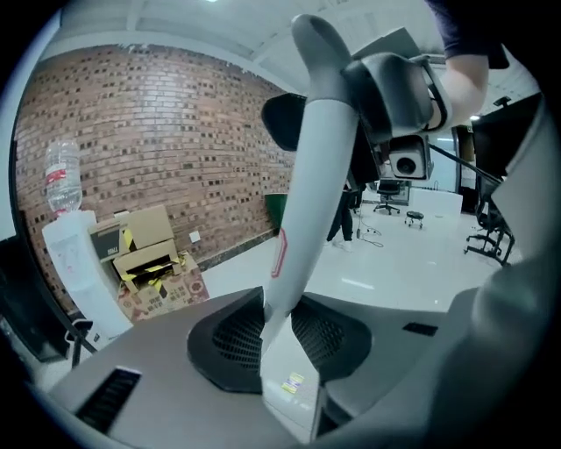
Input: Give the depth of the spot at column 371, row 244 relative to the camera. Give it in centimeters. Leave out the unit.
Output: 141.1
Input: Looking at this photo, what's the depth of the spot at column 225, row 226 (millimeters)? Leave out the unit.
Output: 1361
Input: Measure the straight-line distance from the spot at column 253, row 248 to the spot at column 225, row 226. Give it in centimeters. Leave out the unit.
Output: 47.5
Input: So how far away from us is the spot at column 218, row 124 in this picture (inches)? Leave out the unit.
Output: 43.8
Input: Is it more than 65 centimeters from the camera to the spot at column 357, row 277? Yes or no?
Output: Yes.
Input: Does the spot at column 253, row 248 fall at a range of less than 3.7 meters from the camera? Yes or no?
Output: Yes.
